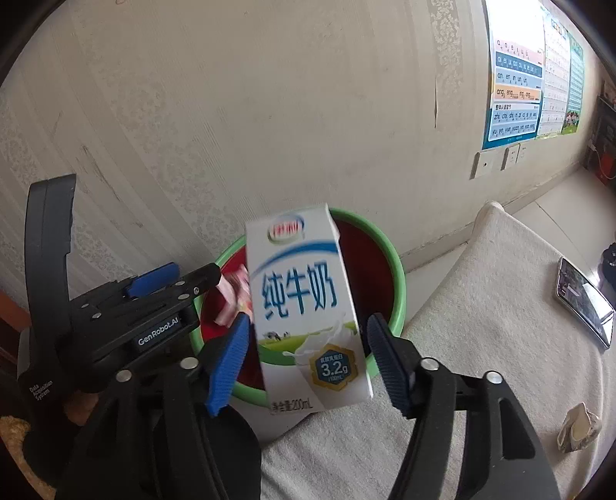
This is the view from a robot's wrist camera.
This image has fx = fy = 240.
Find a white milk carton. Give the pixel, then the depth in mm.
308,311, 117 millimeters
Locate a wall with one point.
270,115
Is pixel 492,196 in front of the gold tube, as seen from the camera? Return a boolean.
no gold tube in view
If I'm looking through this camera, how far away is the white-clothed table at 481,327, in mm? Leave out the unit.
193
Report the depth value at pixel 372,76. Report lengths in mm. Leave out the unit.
279
